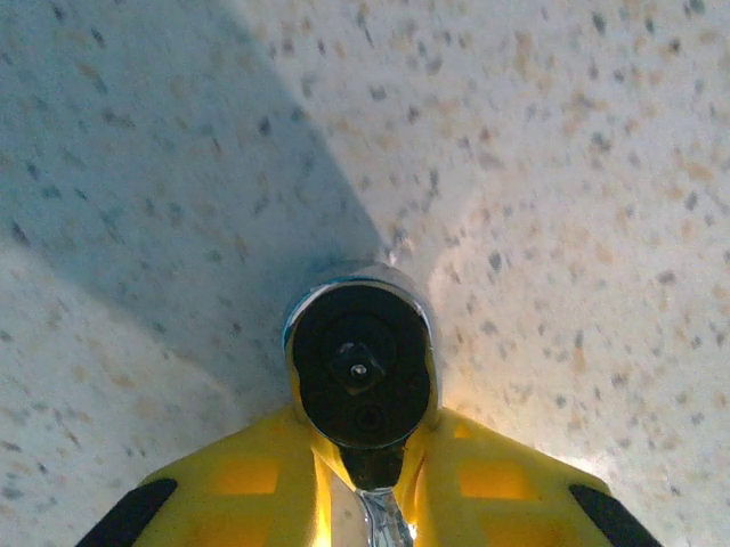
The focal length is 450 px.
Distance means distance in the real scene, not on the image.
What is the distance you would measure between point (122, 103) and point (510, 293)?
0.261ft

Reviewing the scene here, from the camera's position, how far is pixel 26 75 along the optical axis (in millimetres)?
75

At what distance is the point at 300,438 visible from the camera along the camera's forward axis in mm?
76

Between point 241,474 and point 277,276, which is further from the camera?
point 277,276

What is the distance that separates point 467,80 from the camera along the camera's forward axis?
7.8 centimetres

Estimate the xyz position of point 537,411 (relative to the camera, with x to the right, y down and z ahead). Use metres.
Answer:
(0.038, 0.030, 0.096)

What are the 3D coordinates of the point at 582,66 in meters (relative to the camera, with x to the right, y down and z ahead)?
(0.039, -0.037, 0.078)

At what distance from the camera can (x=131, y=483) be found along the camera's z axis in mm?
96

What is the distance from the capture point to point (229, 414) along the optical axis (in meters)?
0.093

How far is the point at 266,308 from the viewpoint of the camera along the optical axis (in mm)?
87

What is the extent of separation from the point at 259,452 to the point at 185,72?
65mm

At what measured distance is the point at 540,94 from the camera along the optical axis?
79 millimetres

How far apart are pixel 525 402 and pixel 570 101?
2.40 inches

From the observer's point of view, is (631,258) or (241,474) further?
(631,258)

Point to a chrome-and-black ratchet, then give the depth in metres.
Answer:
(359, 365), 0.070 metres

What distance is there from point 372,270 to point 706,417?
8.5cm

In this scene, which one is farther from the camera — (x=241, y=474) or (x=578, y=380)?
(x=578, y=380)

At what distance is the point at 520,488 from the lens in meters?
0.062
